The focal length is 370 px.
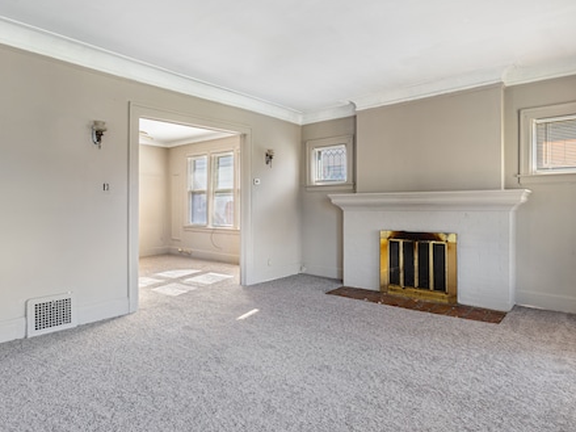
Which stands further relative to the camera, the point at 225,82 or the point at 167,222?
the point at 167,222

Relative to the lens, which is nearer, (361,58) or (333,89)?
(361,58)

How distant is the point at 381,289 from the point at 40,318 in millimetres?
3792

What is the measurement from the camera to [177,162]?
28.8 ft

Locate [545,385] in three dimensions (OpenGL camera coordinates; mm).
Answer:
(1687, -1107, -2385)

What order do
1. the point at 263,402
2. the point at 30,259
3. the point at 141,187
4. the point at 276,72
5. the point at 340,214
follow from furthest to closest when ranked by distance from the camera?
the point at 141,187 > the point at 340,214 > the point at 276,72 > the point at 30,259 > the point at 263,402

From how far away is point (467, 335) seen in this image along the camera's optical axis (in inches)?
131

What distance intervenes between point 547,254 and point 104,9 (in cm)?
487

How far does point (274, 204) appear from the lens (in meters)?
5.85

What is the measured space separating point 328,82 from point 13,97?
10.6 feet

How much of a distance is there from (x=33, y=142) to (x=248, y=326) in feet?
8.49

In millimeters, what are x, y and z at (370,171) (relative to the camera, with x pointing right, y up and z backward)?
(1191, 640, -5268)

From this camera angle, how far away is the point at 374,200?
496 centimetres

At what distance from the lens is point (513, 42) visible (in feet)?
11.2

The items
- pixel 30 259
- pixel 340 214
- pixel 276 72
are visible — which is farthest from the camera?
pixel 340 214

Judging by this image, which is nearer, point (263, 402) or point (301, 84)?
point (263, 402)

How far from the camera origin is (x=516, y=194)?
386 cm

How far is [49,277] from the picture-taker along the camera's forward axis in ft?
11.8

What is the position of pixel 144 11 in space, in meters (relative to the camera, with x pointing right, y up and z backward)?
(-1.12, 1.61, -2.96)

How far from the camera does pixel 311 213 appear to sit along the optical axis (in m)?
6.17

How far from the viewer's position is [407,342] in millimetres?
3197

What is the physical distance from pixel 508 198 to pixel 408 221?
1.21 metres

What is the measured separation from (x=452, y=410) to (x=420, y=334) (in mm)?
1296
